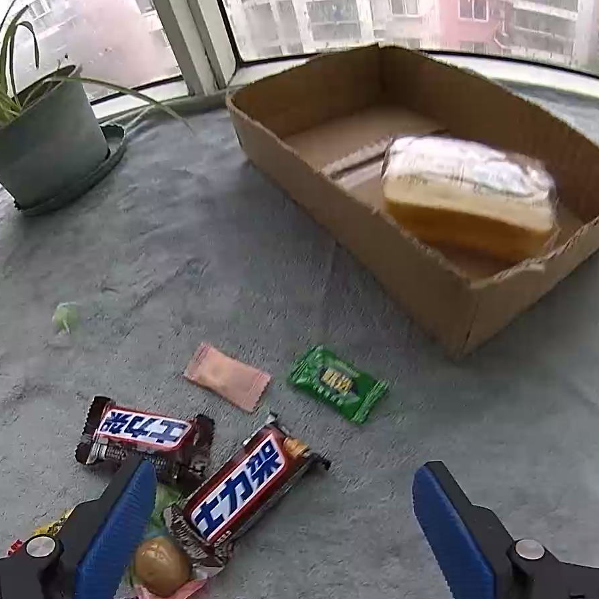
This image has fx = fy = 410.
Pushing the cardboard box at x=317, y=126 to the pink sachet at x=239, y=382 moves it, in depth from the camera, closer
For the pink sachet to get to the potted plant, it must be dragged across the image to the left.
If the robot picked up the green candy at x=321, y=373, it would carry it to the grey cloth at x=577, y=463 by moving it to the right in the frame.
Moving the cardboard box at x=317, y=126 over to the grey cloth at x=577, y=463 requires a horizontal shift in the frame to the right.
Pushing the green candy to the cardboard box at x=317, y=126 moves it, in depth from the camera, farther
